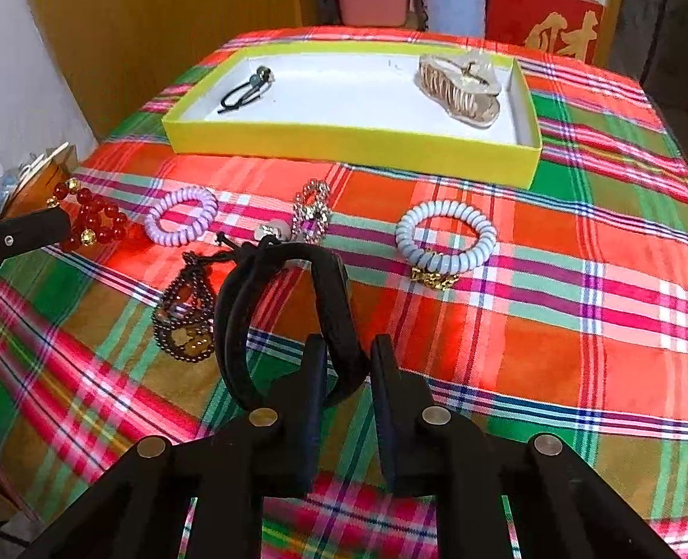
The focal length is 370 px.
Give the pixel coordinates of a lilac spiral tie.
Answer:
(181, 216)

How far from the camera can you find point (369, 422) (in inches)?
5.86

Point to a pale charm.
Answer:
[270, 231]

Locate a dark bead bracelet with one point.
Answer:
(184,320)

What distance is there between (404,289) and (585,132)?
229 mm

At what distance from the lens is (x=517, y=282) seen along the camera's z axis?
17.8cm

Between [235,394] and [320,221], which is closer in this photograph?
[235,394]

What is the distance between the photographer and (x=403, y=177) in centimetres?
22.9

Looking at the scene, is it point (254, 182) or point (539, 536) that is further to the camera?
point (254, 182)

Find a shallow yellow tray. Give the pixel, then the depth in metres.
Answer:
[348, 149], 0.228 metres

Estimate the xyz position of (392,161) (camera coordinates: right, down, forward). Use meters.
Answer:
(0.032, -0.076, 0.227)

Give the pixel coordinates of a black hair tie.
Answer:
[244,91]

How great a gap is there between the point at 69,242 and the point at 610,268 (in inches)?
12.28

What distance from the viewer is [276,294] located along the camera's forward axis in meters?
0.189

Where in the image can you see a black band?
(327,290)

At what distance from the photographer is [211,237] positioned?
217 mm

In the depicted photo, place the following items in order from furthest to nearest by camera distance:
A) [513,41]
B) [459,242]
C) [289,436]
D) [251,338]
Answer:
[513,41] → [459,242] → [251,338] → [289,436]

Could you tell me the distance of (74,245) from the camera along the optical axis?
0.540 ft

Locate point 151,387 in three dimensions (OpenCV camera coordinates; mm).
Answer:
(-99, 57, 165)

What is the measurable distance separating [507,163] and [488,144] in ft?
0.062

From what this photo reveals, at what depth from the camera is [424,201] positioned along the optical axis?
216 millimetres

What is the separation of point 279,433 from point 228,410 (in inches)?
3.81

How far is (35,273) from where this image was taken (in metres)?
0.217
